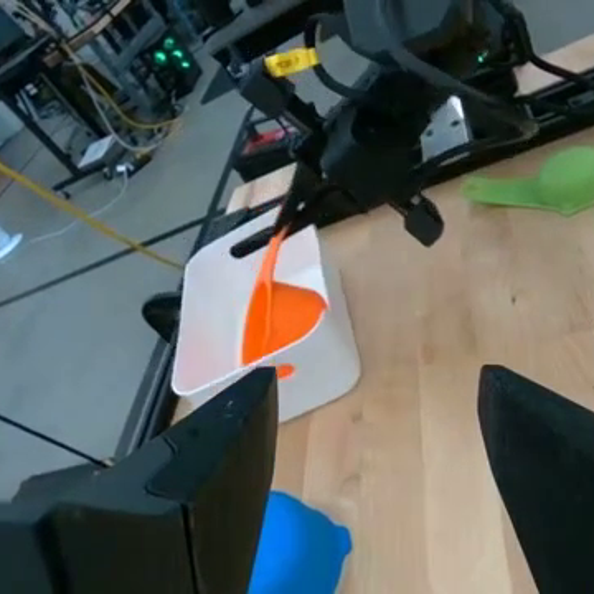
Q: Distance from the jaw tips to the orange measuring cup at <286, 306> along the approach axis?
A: 32.9 cm
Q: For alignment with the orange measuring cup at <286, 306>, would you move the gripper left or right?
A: left
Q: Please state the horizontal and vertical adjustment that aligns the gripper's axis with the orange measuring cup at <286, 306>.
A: 5.1 cm left / 10.2 cm down
